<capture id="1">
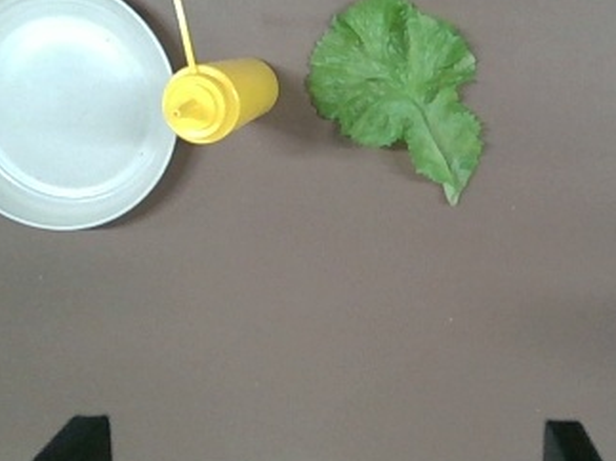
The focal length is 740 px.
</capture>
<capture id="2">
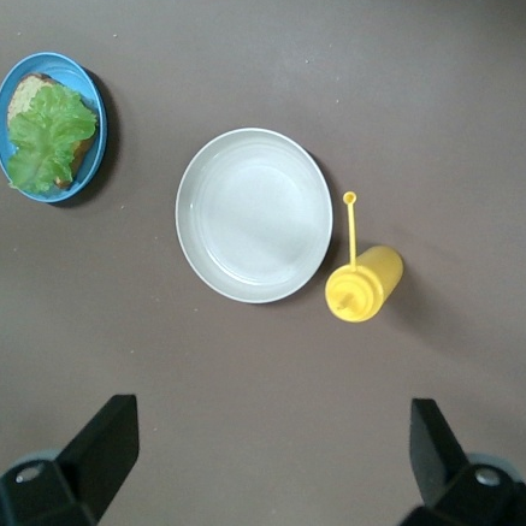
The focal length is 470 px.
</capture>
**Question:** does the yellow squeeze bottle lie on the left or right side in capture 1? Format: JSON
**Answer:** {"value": "left"}

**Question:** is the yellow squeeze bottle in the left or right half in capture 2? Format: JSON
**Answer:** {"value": "right"}

